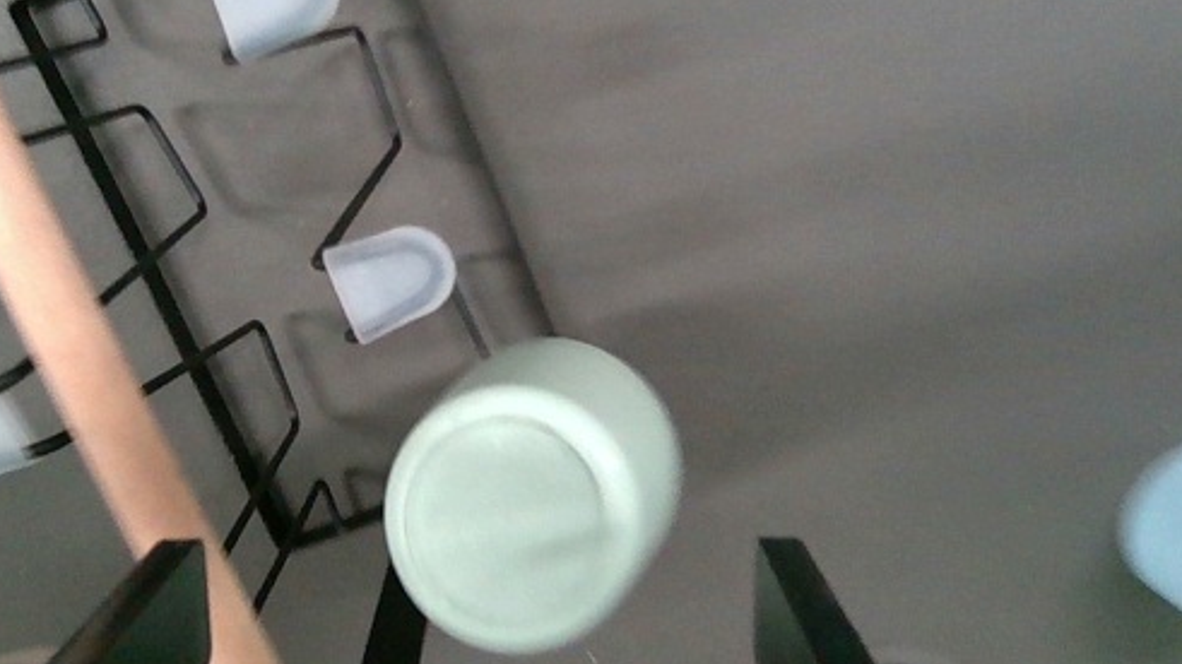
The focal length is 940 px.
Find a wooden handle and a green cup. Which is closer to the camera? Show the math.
Wooden handle: pixel (37, 265), depth ~ 16.6 cm
Green cup: pixel (533, 494), depth ~ 19.6 cm
Compare the depths: 16.6 < 19.6
Closer to the camera: wooden handle
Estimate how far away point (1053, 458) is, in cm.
37.3
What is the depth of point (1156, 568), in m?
0.366
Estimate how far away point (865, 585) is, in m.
0.385
